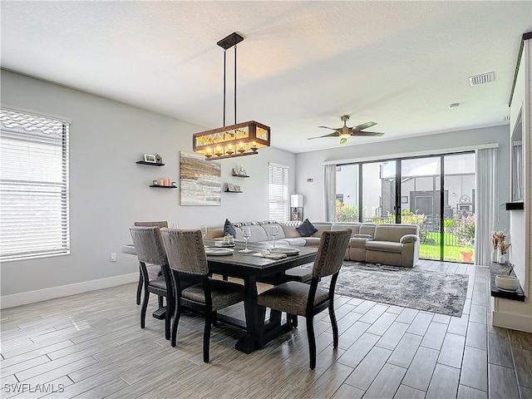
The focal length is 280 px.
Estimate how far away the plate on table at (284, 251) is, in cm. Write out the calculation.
Edges: (269, 251), (299, 251)
Physical size ≈ 28.4 cm
Size in the image = 299 − 269 = 30 px
Distance from the camera = focal length × physical size / size in the image = 280 × 28.4 / 30 = 265.1 cm
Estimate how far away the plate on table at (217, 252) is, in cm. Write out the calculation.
Edges: (204, 251), (233, 252)
Physical size ≈ 27.7 cm
Size in the image = √((233 − 204)² + (252 − 251)²) = 29 px
Distance from the camera = focal length × physical size / size in the image = 280 × 27.7 / 29 = 267.4 cm
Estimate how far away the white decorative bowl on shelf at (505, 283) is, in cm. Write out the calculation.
Edges: (494, 281), (519, 284)
Physical size ≈ 24.8 cm
Size in the image = √((519 − 494)² + (284 − 281)²) = 25 px
Distance from the camera = focal length × physical size / size in the image = 280 × 24.8 / 25 = 277.8 cm
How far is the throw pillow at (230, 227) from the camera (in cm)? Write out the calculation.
Edges: (227, 218), (227, 235)
Physical size ≈ 35.0 cm
Size in the image = 235 − 218 = 17 px
Distance from the camera = focal length × physical size / size in the image = 280 × 35.0 / 17 = 576.5 cm
